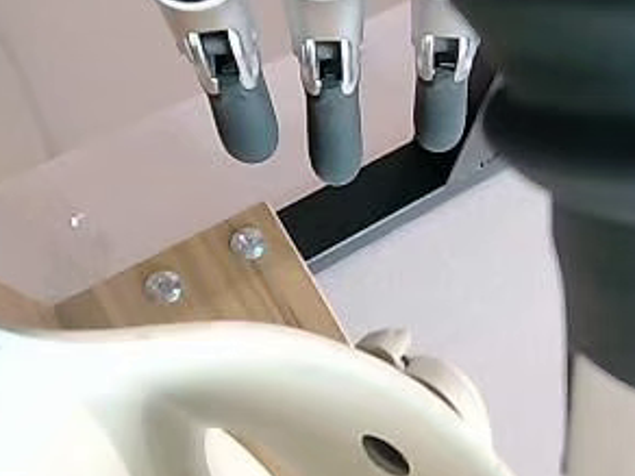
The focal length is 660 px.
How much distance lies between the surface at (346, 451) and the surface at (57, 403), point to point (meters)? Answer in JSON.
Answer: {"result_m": 0.059}
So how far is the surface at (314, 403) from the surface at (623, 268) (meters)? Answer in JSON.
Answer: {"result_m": 0.057}
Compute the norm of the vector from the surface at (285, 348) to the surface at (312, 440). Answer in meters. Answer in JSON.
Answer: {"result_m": 0.020}
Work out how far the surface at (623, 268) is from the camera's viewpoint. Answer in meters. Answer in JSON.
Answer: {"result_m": 0.049}
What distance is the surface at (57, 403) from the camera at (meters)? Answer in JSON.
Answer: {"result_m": 0.126}
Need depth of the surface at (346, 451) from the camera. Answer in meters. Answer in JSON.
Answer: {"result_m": 0.102}
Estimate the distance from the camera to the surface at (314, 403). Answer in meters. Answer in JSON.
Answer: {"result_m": 0.095}
